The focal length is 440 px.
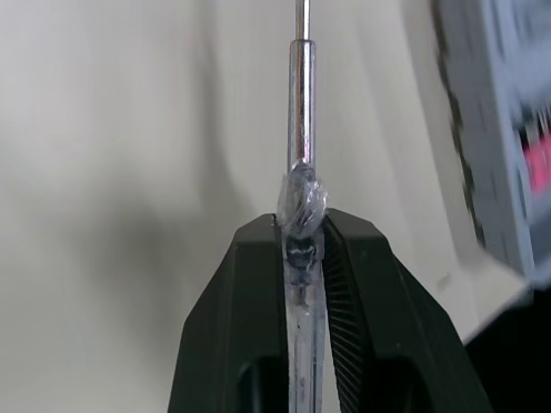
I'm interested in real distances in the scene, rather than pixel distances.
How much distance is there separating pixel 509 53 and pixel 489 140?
2.6 centimetres

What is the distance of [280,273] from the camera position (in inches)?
2.82

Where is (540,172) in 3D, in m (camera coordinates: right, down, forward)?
(0.089, -0.011, 0.146)

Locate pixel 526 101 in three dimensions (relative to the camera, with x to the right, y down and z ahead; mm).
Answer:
(79, -33, 138)

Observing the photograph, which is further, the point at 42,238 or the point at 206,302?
the point at 42,238

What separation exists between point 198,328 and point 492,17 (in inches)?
4.56

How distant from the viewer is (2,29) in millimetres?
85

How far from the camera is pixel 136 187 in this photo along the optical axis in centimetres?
10.4

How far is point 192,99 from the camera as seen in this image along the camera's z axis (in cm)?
10.4

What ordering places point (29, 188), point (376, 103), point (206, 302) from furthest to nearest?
point (376, 103) > point (29, 188) > point (206, 302)

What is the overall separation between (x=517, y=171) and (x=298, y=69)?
8.7 centimetres

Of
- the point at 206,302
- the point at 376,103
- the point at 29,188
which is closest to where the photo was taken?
the point at 206,302

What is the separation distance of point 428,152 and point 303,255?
65mm

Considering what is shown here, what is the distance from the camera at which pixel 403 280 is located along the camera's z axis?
0.229ft

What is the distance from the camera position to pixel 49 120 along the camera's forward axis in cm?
9.3

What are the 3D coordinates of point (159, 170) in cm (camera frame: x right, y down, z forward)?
(-2.8, -0.9, 10.6)

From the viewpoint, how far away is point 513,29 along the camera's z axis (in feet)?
0.41

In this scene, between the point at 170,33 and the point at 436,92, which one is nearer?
the point at 170,33

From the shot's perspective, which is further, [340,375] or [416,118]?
[416,118]

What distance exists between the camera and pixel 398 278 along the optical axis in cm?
7.0

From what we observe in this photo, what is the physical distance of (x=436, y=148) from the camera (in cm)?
13.8

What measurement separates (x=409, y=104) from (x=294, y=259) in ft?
0.21

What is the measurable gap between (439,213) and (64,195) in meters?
0.11
